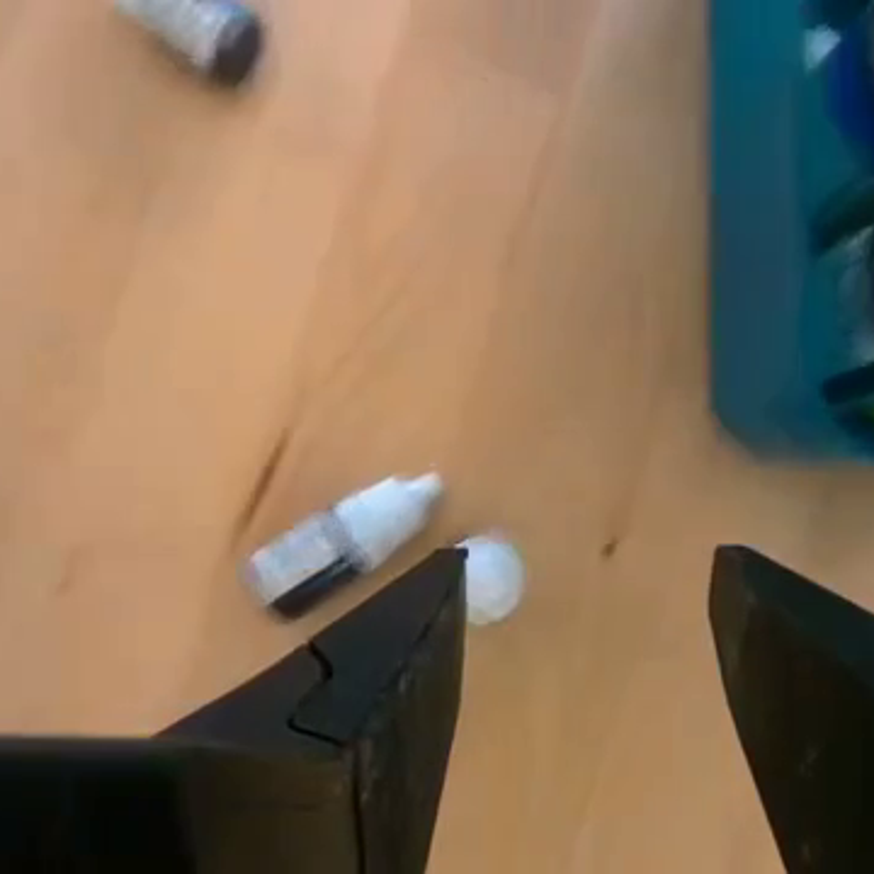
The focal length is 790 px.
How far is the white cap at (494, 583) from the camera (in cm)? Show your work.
Physical size ≈ 2.1 cm
Edge pixels: (488, 535), (499, 619)
Size in the image = √((499 − 488)² + (619 − 535)²) = 85 px
Distance = focal length × physical size ÷ size in the image = 790 × 2.1 ÷ 85 = 19.5 cm
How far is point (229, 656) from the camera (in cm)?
19.2
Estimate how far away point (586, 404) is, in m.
0.21
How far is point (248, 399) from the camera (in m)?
0.20
